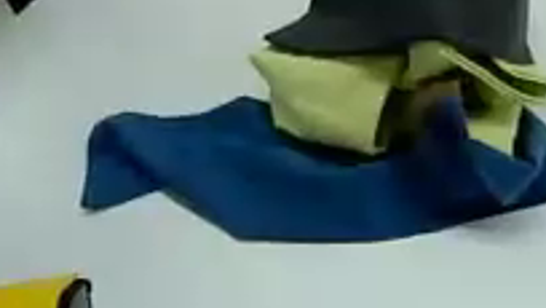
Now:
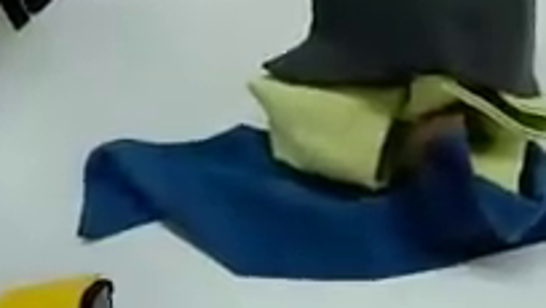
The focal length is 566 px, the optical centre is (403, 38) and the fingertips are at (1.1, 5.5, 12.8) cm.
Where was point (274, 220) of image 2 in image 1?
[274, 187]
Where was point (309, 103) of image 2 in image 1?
[309, 73]
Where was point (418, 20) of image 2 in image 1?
out of view
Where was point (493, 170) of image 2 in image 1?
[489, 134]
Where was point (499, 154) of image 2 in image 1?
[494, 119]
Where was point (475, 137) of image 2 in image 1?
[471, 103]
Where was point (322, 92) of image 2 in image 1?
[322, 62]
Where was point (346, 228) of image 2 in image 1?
[345, 193]
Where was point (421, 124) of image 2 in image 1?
[419, 91]
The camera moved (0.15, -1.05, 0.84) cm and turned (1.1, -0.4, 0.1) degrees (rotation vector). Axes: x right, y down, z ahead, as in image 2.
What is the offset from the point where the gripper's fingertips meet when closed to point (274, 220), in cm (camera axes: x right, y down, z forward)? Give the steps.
Same point in image 1: (274, 187)
Lens distortion: too large to triangulate
Estimated depth ≈ 29.5 cm
Right of the camera ≈ -7.1 cm
Down from the camera ≈ 10.1 cm
From the fingertips = (right, down, depth) − fingertips = (-7.1, 10.1, 29.5) − (1.1, 5.5, 12.8) = (-8.2, 4.6, 16.7) cm
Between the fingers? no
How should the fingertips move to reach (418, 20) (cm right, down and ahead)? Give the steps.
Same point in image 1: out of view, so can't triangulate
Estimated depth ≈ 27.9 cm
Right of the camera = (x − centre x) × depth ÷ focal length = (418 − 403) × 27.9 ÷ 566 = 0.7 cm
Down from the camera = (y − centre y) × depth ÷ focal length = (20 − 38) × 27.9 ÷ 566 = -0.9 cm
From the fingertips = (right, down, depth) − fingertips = (0.7, -0.9, 27.9) − (1.1, 5.5, 12.8) = (-0.4, -6.4, 15.1) cm
Between the fingers? no
